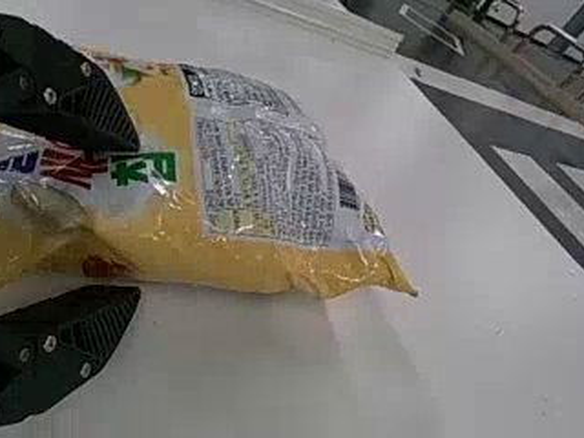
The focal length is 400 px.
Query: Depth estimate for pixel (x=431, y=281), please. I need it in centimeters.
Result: 31 cm
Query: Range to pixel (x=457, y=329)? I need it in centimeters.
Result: 29 cm
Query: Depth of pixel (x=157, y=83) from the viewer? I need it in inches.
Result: 8 in
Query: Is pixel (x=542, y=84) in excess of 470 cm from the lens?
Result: Yes
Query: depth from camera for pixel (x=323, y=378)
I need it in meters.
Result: 0.21 m
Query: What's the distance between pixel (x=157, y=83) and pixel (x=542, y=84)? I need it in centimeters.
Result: 741 cm
